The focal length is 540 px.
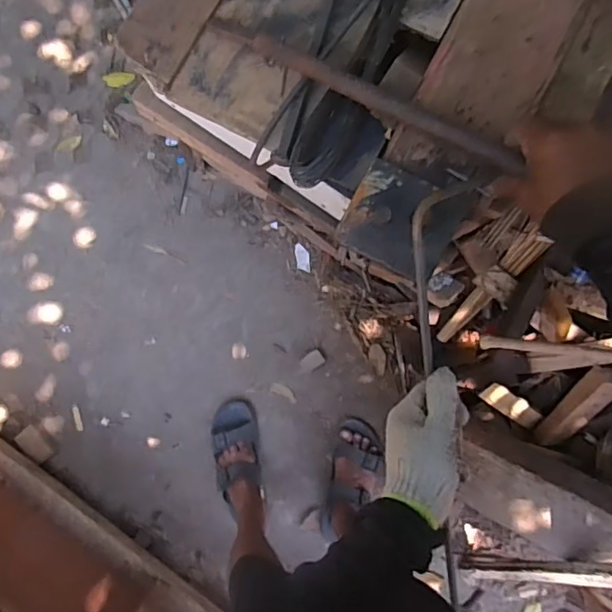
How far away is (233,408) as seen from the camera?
1270 mm

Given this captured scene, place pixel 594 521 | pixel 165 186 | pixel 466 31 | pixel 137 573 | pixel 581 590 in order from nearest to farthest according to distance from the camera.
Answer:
pixel 466 31 < pixel 594 521 < pixel 581 590 < pixel 137 573 < pixel 165 186

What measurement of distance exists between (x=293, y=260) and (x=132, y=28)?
0.783 m

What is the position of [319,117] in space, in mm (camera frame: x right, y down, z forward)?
(13, -202, 561)

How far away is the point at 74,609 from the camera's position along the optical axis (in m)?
1.007

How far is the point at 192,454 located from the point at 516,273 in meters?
0.840

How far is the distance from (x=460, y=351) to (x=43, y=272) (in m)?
1.014

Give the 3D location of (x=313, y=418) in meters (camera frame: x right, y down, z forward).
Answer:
(0.013, 0.259, 1.289)

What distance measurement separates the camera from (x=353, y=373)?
1297 mm

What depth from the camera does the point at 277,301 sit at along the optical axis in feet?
4.305

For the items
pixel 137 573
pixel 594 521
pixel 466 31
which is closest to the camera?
pixel 466 31

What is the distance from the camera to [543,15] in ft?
1.730

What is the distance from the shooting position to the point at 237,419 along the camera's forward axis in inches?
49.23

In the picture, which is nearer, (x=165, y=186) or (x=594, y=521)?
(x=594, y=521)

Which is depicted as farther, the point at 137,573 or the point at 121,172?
the point at 121,172

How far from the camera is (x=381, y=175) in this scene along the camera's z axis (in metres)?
0.512

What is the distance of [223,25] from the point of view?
571 millimetres

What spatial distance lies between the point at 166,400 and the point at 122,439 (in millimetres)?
141

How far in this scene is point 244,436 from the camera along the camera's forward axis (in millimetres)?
1262

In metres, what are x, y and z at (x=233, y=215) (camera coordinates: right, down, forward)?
(-0.184, -0.227, 1.312)

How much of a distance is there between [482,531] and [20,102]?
1.527m

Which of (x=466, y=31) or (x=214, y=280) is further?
(x=214, y=280)

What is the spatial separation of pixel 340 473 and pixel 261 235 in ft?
1.935
